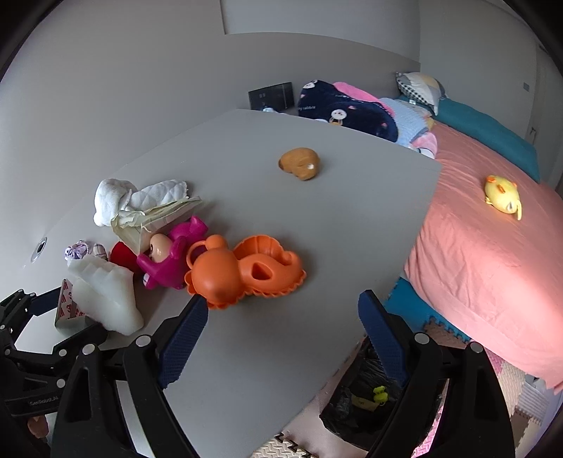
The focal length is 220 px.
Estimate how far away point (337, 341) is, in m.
0.12
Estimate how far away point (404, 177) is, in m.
0.23
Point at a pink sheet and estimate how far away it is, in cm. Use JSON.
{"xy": [466, 243], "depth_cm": 51.6}
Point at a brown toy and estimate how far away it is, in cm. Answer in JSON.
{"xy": [302, 162], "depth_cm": 21.7}
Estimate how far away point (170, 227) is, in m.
0.16
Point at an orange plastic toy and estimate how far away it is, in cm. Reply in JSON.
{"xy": [259, 267], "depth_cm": 13.7}
